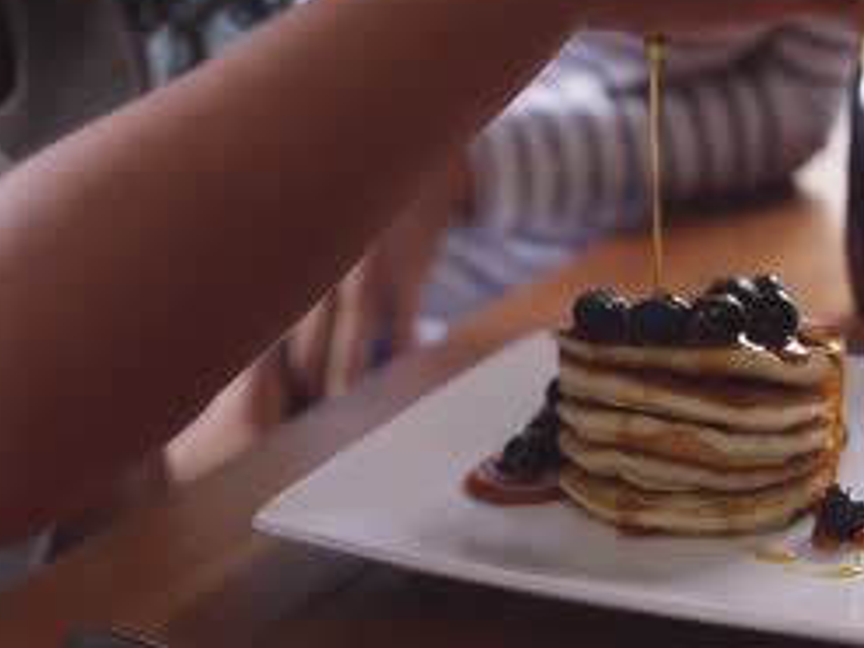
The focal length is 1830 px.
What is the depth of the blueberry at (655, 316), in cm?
79.1
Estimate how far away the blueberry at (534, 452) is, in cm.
84.7
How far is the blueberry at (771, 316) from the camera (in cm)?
79.8
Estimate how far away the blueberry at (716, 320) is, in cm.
78.6
